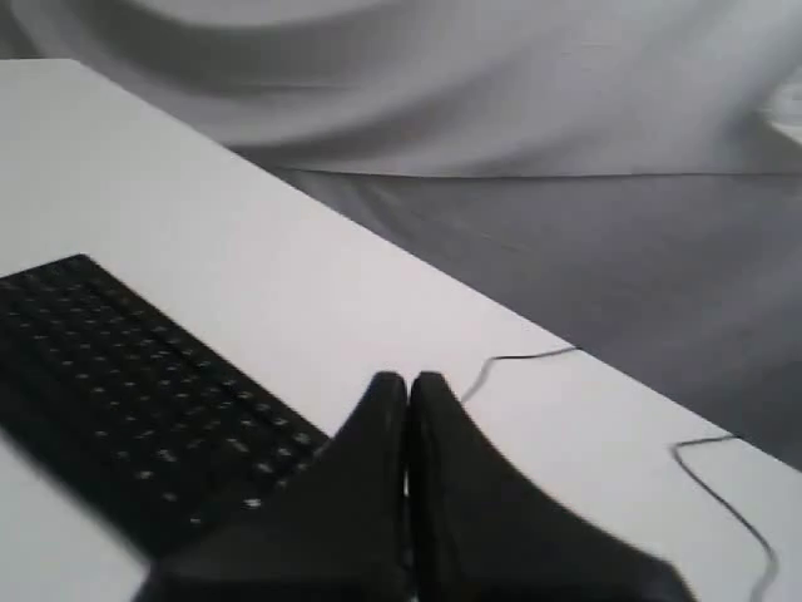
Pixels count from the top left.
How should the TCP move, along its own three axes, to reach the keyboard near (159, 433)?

left by 16.5 centimeters, then down by 17.9 centimeters, then forward by 26.7 centimeters

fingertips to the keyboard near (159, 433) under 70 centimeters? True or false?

true

